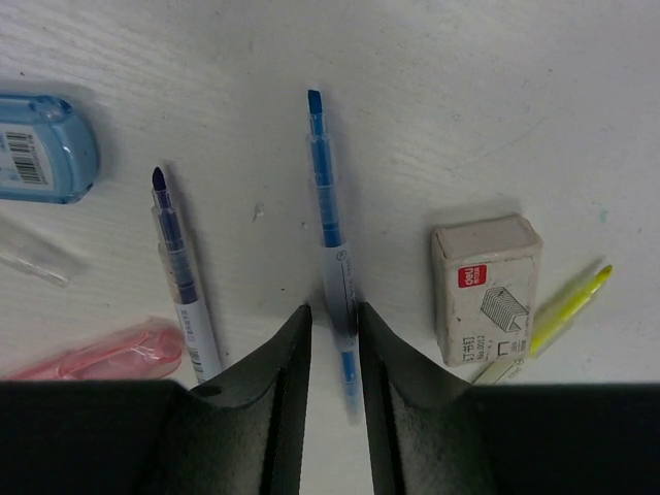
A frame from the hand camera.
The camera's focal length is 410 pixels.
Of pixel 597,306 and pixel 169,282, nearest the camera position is pixel 169,282.
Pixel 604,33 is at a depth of ten centimetres.
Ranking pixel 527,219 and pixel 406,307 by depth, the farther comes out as pixel 406,307.
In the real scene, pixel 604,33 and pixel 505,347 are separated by ten centimetres, point to point.
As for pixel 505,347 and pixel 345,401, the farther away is pixel 345,401.
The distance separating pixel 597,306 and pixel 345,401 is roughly eleven centimetres.
